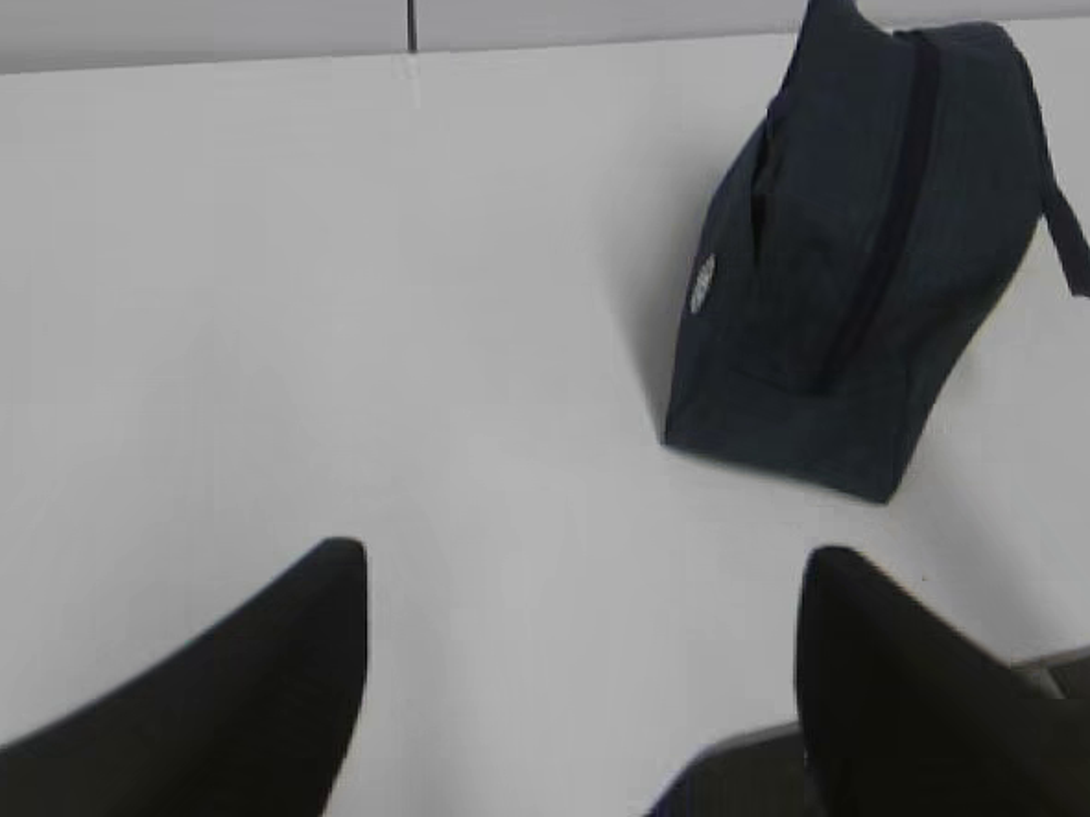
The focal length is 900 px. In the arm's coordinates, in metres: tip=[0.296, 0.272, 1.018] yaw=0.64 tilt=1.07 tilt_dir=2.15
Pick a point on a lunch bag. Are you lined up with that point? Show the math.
Lunch bag: pixel (865, 255)
Going straight down, the gripper lands: below the image
Error right in the image ~ 0.122 m
Error up in the image ~ 0.200 m
Image right, in the arm's axes = (cos(yaw), sin(yaw)) = (cos(0.64), sin(0.64)) = (0.802, 0.597)
Image up, in the arm's axes = (-sin(yaw), cos(yaw)) = (-0.597, 0.802)
Move = error right * image right + error up * image up = 0.122 * (0.802, 0.597) + 0.200 * (-0.597, 0.802) = (-0.022, 0.233) m
Target = tip + move = (0.296, 0.272) + (-0.022, 0.233) = (0.274, 0.505) m
Distance to move = sqrt((-0.022)**2 + 0.233**2) = 0.234 m
Lined up (within 0.02 m)? 0.234 >= 0.02, so no
